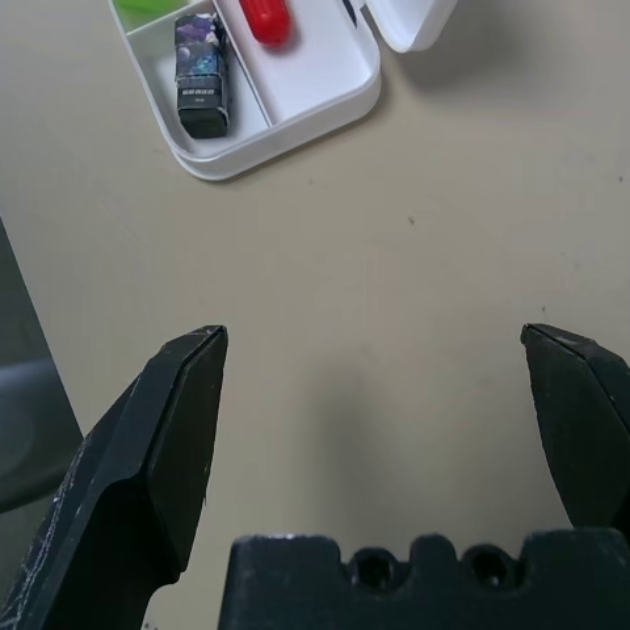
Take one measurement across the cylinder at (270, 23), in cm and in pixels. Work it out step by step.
True span ~ 1.6 cm
Edge pixels: (248, 23), (290, 23)
Span in pixels = 290 - 248 = 42 px
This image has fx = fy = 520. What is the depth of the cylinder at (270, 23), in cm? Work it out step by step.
Distance from the camera = focal length * true span / span in pixels = 520 * 1.6 / 42 = 19.8 cm
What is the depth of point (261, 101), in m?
0.195
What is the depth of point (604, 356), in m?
0.097
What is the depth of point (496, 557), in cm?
6.1
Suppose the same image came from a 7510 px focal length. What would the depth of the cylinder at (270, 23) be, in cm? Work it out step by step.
Distance from the camera = focal length * true span / span in pixels = 7510 * 1.6 / 42 = 286.1 cm
